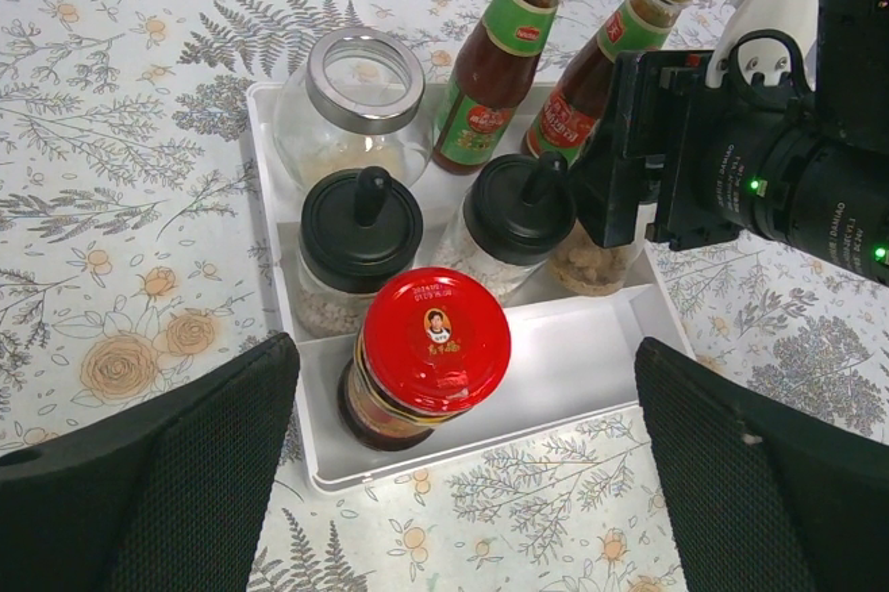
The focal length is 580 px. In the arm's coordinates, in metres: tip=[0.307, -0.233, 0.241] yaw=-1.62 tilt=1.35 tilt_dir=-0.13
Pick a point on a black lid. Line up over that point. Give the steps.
Black lid: at (361, 220)
Where the gripper would land: (351, 469)
Gap right in the picture ≈ -0.020 m
Gap up in the picture ≈ 0.099 m
Picture right, in the arm's axes = (cos(yaw), sin(yaw)) = (cos(-1.62), sin(-1.62)) = (-0.049, -0.999)
Picture up, in the arm's axes = (-sin(yaw), cos(yaw)) = (0.999, -0.049)
Move = gap right * picture right + gap up * picture up = -0.020 * (-0.049, -0.999) + 0.099 * (0.999, -0.049) = (0.100, 0.015) m
New position = tip + move = (0.307, -0.233) + (0.100, 0.015) = (0.407, -0.218) m
Length of the move = sqrt(0.100^2 + 0.015^2) = 0.101 m
Already lined up (within 0.02 m)? 0.101 >= 0.02, so no
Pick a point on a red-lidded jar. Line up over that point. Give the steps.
Red-lidded jar: at (428, 365)
Where the gripper would land: (351, 469)
Gap right in the picture ≈ 0.012 m
Gap up in the picture ≈ 0.024 m
Picture right, in the arm's axes = (cos(yaw), sin(yaw)) = (cos(-1.62), sin(-1.62)) = (-0.049, -0.999)
Picture up, in the arm's axes = (-sin(yaw), cos(yaw)) = (0.999, -0.049)
Move = gap right * picture right + gap up * picture up = 0.012 * (-0.049, -0.999) + 0.024 * (0.999, -0.049) = (0.023, -0.013) m
New position = tip + move = (0.307, -0.233) + (0.023, -0.013) = (0.330, -0.246) m
Length of the move = sqrt(0.023^2 + (-0.013)^2) = 0.026 m
Already lined up (within 0.02 m)? 0.026 >= 0.02, so no
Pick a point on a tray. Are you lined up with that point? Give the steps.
Tray: at (576, 334)
Where the gripper would land: (351, 469)
Gap right in the picture ≈ 0.155 m
Gap up in the picture ≈ 0.102 m
Picture right, in the arm's axes = (cos(yaw), sin(yaw)) = (cos(-1.62), sin(-1.62)) = (-0.049, -0.999)
Picture up, in the arm's axes = (-sin(yaw), cos(yaw)) = (0.999, -0.049)
Move = gap right * picture right + gap up * picture up = 0.155 * (-0.049, -0.999) + 0.102 * (0.999, -0.049) = (0.094, -0.160) m
New position = tip + move = (0.307, -0.233) + (0.094, -0.160) = (0.401, -0.393) m
Length of the move = sqrt(0.094^2 + (-0.160)^2) = 0.186 m
Lined up (within 0.02 m)? 0.186 >= 0.02, so no
